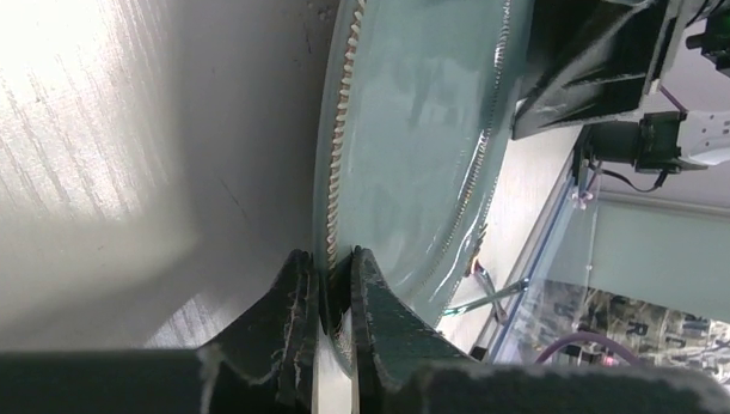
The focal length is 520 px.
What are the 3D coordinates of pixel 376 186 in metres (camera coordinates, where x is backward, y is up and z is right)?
(-0.179, 0.007, 0.005)

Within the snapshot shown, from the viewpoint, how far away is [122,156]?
0.119m

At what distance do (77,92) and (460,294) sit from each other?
0.288 m

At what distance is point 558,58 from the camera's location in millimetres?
270

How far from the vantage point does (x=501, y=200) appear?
15.85 inches

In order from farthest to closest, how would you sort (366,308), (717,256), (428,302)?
(717,256), (428,302), (366,308)

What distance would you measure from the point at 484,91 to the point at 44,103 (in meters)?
0.186

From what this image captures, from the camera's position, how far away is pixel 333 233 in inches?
5.35

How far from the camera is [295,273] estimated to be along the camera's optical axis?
12.0 centimetres

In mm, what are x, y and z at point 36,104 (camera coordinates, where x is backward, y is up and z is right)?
(-101, 20, -65)

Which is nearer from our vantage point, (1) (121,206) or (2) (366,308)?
(2) (366,308)

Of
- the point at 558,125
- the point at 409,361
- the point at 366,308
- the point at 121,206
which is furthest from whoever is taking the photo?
the point at 558,125

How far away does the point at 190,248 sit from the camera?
0.467 ft

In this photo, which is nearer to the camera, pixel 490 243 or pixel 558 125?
pixel 558 125

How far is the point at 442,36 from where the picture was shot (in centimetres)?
19.4

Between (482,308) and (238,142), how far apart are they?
0.997ft

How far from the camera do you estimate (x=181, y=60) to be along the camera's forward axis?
12.8 centimetres

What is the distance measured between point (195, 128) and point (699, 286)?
134.5 cm

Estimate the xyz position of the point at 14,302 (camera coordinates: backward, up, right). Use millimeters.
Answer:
(-104, -20, -72)

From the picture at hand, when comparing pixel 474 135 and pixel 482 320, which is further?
pixel 482 320

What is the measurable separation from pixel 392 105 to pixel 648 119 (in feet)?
2.303

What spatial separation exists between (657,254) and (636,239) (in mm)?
55

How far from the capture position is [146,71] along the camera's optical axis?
121 mm
